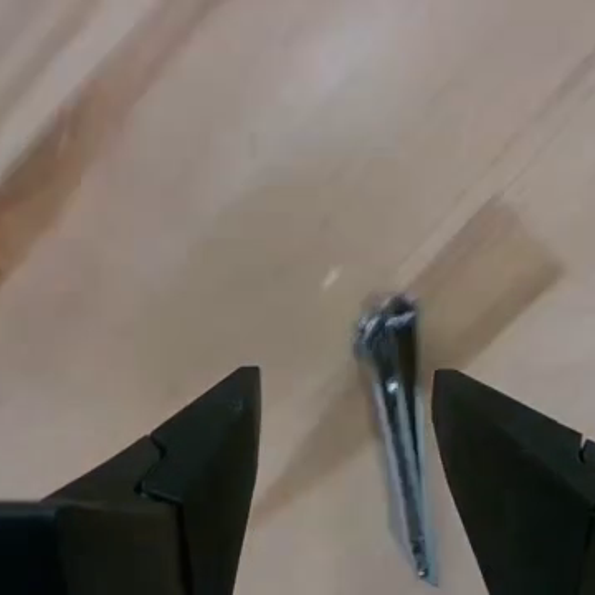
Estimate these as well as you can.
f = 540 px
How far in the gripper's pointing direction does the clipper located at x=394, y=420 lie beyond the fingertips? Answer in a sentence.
The fingertips would draw level with the clipper located at x=394, y=420 after a forward move of 35 millimeters.
